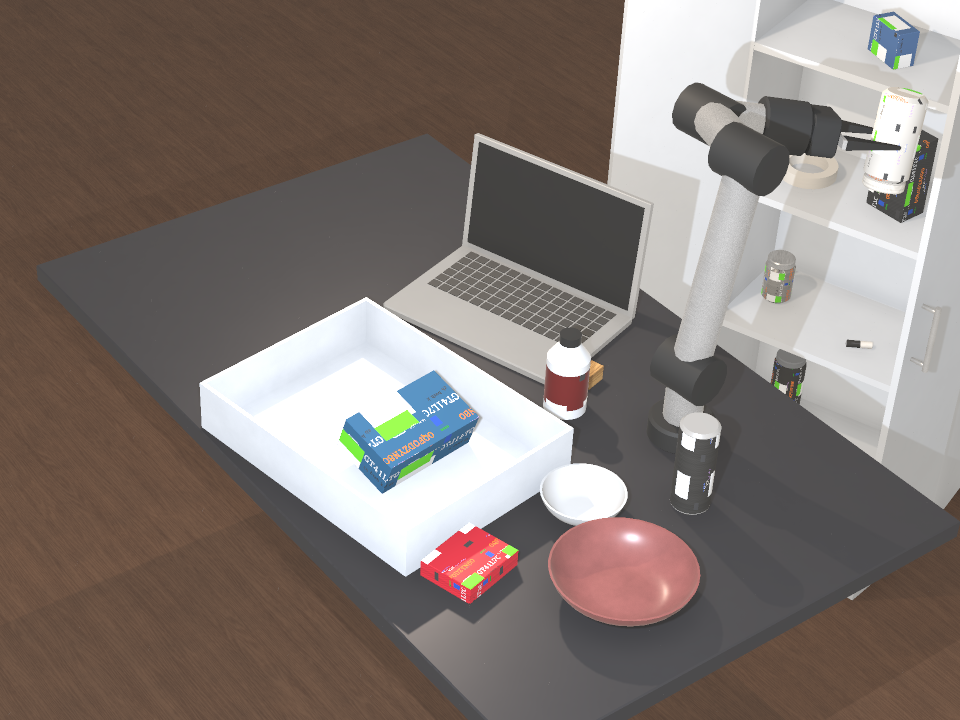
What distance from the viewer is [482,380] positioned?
2.685m

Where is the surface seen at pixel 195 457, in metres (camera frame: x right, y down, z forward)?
(-0.579, 0.198, 4.041)

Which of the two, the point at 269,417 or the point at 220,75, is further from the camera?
the point at 220,75

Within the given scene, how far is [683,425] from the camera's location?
8.249ft

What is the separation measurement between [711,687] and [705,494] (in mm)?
1114

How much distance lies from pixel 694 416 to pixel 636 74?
118.5 cm

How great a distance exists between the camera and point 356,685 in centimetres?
355.1

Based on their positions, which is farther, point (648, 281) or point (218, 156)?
point (218, 156)

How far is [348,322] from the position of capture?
280.0 centimetres

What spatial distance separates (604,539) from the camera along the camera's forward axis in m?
2.502

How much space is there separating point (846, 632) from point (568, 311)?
113.4cm

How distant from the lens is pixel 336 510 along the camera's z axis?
251.7 centimetres

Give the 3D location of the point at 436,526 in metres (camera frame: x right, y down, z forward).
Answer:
(-0.054, 0.206, 2.461)

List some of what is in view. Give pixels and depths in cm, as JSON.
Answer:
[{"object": "can", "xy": [695, 463], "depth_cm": 252.4}]

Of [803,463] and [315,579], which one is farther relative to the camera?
[315,579]

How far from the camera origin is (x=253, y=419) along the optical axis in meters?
2.580

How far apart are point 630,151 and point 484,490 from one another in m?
1.305

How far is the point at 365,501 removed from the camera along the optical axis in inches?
96.82
